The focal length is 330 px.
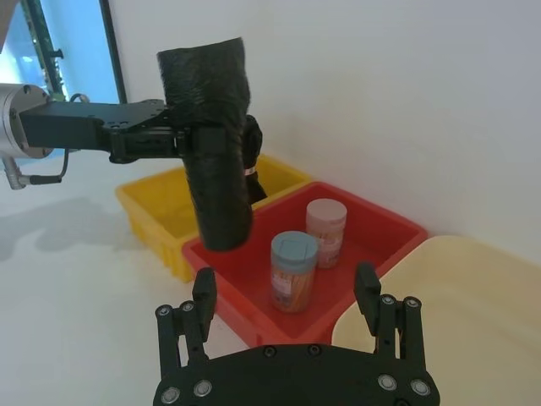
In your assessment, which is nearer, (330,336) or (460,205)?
(330,336)

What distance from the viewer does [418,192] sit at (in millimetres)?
404

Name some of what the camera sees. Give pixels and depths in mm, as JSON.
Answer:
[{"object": "pink-lidded jar", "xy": [325, 223], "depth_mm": 391}, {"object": "bag", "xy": [221, 201], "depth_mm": 263}]

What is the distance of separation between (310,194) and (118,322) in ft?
0.96

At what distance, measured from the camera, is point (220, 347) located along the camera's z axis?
0.34 metres

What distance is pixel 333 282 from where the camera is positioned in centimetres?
41.2

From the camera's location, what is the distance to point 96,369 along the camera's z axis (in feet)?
1.07

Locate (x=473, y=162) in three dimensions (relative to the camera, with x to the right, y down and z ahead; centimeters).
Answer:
(21.4, -4.2, 34.8)

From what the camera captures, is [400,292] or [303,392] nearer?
[303,392]

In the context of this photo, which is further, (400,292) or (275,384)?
(400,292)

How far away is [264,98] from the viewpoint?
53.7cm

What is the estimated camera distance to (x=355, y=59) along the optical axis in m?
0.40

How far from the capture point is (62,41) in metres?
1.19

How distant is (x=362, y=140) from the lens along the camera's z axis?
0.43 metres

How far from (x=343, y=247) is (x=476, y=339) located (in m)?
0.18

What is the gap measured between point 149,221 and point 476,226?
381mm

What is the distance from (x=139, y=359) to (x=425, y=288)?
326 mm

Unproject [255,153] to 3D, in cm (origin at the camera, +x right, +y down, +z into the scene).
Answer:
(-2.2, -6.8, 46.1)
